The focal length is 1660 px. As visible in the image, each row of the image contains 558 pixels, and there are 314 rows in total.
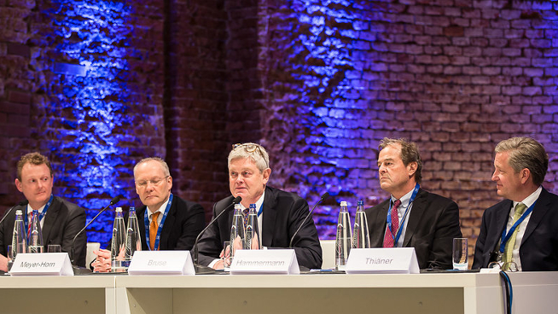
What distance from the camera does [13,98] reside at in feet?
32.2

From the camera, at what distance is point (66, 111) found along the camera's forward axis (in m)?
10.3

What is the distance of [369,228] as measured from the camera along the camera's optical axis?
7506 mm

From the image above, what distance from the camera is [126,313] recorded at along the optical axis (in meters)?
5.26

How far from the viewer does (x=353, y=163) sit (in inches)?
448

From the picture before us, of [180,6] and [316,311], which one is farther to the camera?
[180,6]

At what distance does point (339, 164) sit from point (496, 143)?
1178 millimetres

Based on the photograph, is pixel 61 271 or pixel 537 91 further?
pixel 537 91

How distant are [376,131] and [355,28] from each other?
2.39 feet

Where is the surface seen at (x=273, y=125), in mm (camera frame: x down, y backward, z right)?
(-211, -10978, -37)

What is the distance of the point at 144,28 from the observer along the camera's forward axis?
11.0 metres

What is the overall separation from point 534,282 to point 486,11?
7.04 meters

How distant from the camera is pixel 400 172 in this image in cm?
738

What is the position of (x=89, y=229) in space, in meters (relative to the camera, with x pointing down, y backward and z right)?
(0.45, -10.26, -1.17)

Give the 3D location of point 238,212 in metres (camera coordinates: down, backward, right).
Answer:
(0.19, -5.73, -0.14)

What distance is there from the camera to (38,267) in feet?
18.2

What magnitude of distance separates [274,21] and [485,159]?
1.83 metres

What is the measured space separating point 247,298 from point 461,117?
627 cm

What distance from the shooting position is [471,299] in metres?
4.35

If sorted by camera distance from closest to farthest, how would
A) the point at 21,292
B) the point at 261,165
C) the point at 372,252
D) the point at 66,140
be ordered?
the point at 372,252 < the point at 21,292 < the point at 261,165 < the point at 66,140

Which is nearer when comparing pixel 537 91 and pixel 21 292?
pixel 21 292

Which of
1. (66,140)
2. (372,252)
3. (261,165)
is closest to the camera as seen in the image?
(372,252)

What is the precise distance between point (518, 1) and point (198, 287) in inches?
279
